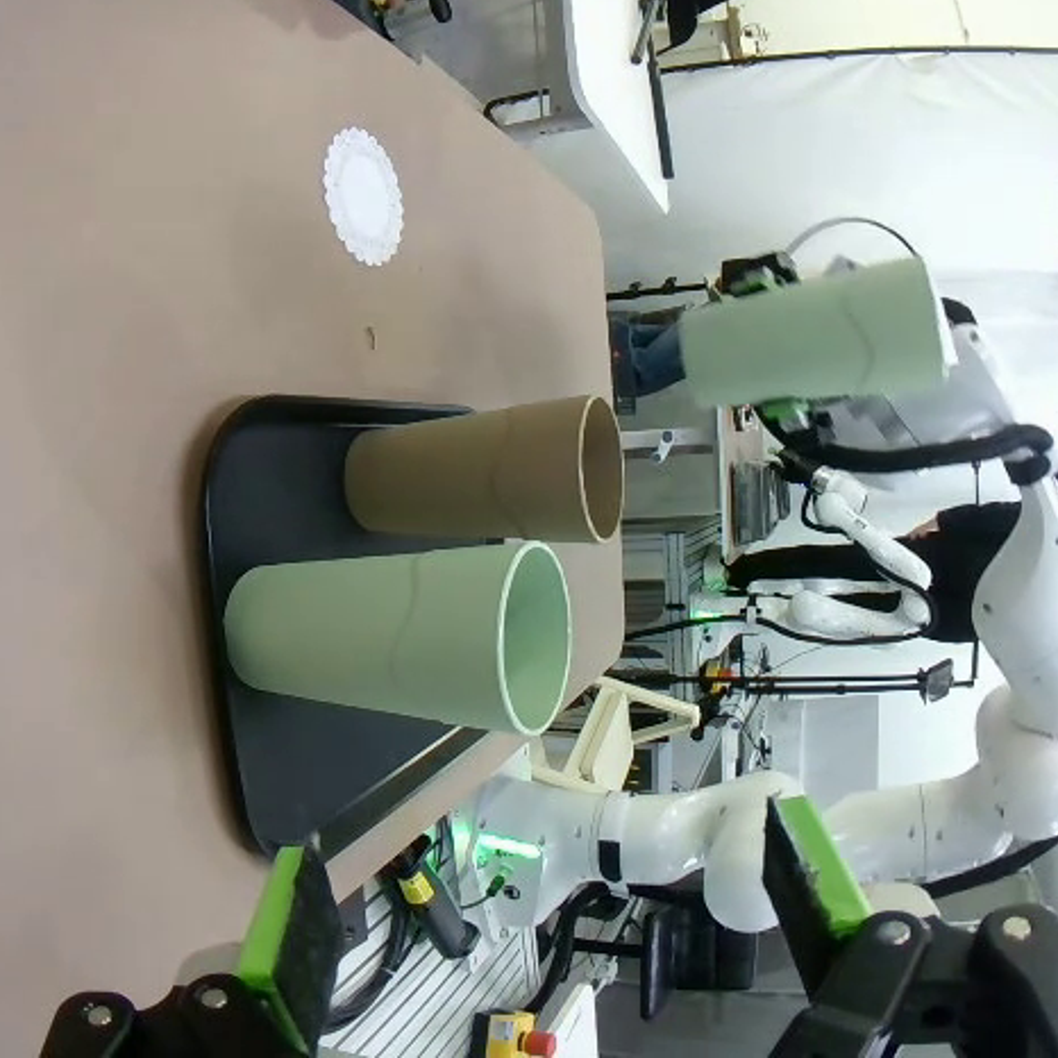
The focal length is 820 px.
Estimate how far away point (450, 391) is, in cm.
66.4
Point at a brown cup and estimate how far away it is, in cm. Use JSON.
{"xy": [530, 468], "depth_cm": 42.4}
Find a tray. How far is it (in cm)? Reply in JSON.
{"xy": [312, 768], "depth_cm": 45.7}
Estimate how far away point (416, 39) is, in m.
1.939
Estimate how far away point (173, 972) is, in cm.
32.4
